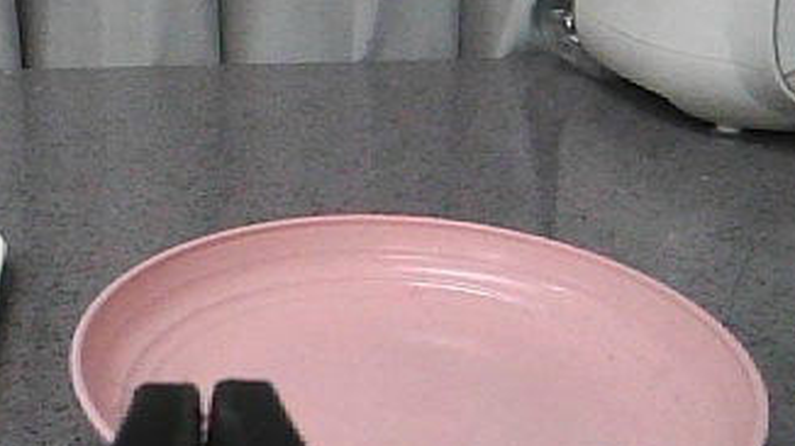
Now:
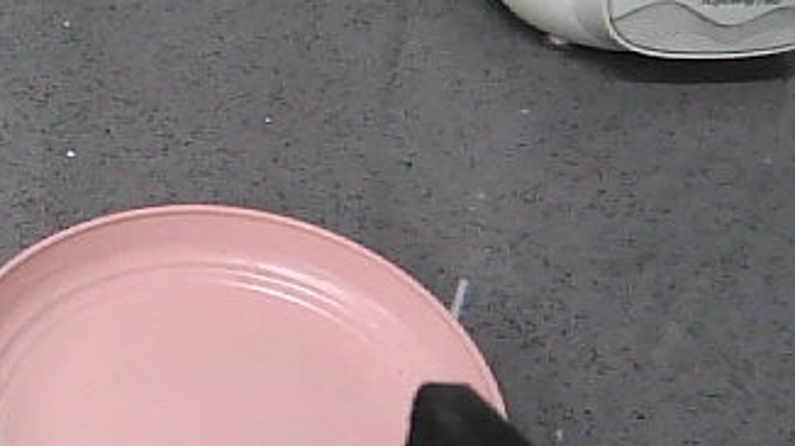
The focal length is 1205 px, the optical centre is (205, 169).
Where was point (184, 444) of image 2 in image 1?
[363, 410]
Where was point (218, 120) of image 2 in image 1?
[369, 194]
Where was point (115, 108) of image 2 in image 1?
[261, 190]
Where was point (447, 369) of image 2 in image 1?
[664, 328]
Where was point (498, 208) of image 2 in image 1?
[693, 245]
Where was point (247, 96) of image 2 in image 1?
[398, 178]
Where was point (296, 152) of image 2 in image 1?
[457, 212]
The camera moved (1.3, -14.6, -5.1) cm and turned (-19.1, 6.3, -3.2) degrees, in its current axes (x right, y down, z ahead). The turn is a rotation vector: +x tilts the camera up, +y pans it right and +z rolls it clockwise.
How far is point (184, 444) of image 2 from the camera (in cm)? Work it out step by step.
Match in image 1: (363, 410)
Lens distortion: small
Corrected for the turn = (363, 410) rotated by (19.1, -6.3, 3.2) degrees = (225, 8)
Disparity in y = 8 − 444 = -436 px
Pixels from centre = 8 − 169 = -161 px
Depth = (focal length × move down − pixels from centre × move ahead) / disparity = (1205 × (-14.6) − (-161) × (-5.1)) / (-436) = (-17593 − 821.1) / (-436) = -18414.1 / (-436) = 42.2 cm
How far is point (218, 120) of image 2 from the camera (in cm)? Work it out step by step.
Match in image 1: (369, 194)
Lens distortion: small
Corrected for the turn = (369, 194) rotated by (19.1, -6.3, 3.2) degrees = (249, -213)
Disparity in y = -213 − 120 = -333 px
Pixels from centre = -213 − 169 = -382 px
Depth = (focal length × move down − pixels from centre × move ahead) / disparity = (1205 × (-14.6) − (-382) × (-5.1)) / (-333) = (-17593 − 1948.2) / (-333) = -19541.2 / (-333) = 58.7 cm
